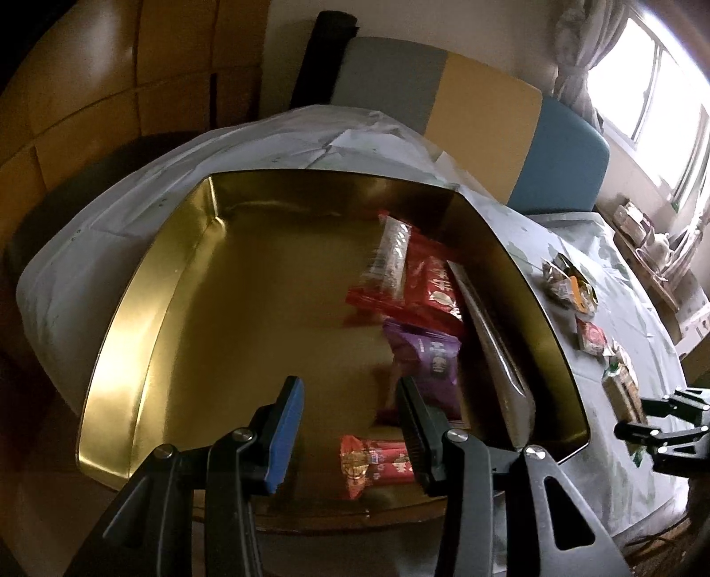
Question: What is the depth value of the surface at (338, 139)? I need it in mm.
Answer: About 440 millimeters from the camera.

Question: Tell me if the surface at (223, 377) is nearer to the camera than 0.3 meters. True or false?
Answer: True

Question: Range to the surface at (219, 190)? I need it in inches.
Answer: The camera is 9.3 inches from the surface at (219, 190).

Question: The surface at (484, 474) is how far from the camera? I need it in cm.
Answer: Roughly 5.6 centimeters from the viewpoint.

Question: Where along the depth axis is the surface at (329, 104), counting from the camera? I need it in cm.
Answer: Estimated at 81.2 centimeters.

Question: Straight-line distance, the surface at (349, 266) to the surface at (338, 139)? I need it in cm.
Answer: Close to 35.1 centimeters.

